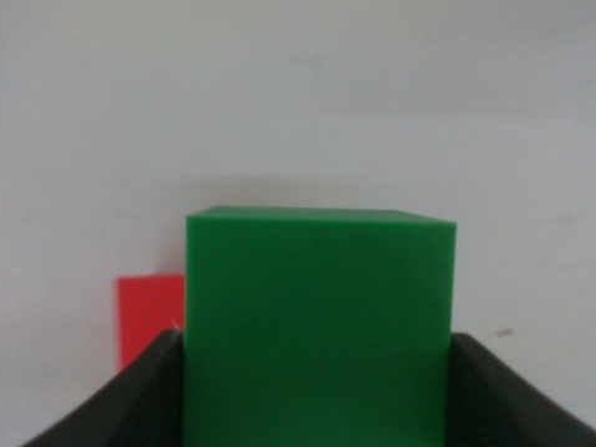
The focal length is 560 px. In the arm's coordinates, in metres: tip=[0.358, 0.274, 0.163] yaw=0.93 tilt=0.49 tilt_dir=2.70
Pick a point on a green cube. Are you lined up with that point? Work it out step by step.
Green cube: at (319, 284)
Spot straight below the gripper: (310, 372)
Offset right in the image ~ 0.003 m
Offset up in the image ~ 0.018 m
Image right, in the arm's axes = (cos(yaw), sin(yaw)) = (cos(0.93), sin(0.93)) = (0.598, 0.802)
Image up, in the arm's axes = (-sin(yaw), cos(yaw)) = (-0.802, 0.598)
Move = offset right * image right + offset up * image up = 0.003 * (0.598, 0.802) + 0.018 * (-0.802, 0.598) = (-0.013, 0.013) m
New position = tip + move = (0.358, 0.274) + (-0.013, 0.013) = (0.345, 0.287) m
Length of the move = sqrt((-0.013)**2 + 0.013**2) = 0.018 m
Lined up (within 0.02 m)? 0.018 < 0.02, so yes
